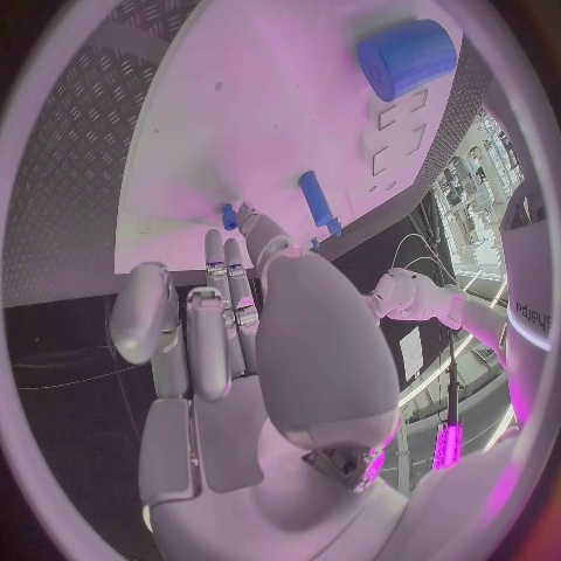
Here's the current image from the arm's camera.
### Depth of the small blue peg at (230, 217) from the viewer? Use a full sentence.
In camera coordinates, the small blue peg at (230, 217) has a depth of 123 mm.

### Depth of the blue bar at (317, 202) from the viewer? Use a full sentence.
In camera coordinates, the blue bar at (317, 202) has a depth of 119 mm.

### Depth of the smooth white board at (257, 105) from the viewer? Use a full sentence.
In camera coordinates, the smooth white board at (257, 105) has a depth of 71 mm.

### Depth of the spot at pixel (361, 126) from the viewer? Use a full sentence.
In camera coordinates, the spot at pixel (361, 126) has a depth of 101 mm.

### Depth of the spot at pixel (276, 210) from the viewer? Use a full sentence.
In camera coordinates, the spot at pixel (276, 210) has a depth of 182 mm.

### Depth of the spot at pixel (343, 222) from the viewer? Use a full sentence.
In camera coordinates, the spot at pixel (343, 222) has a depth of 309 mm.

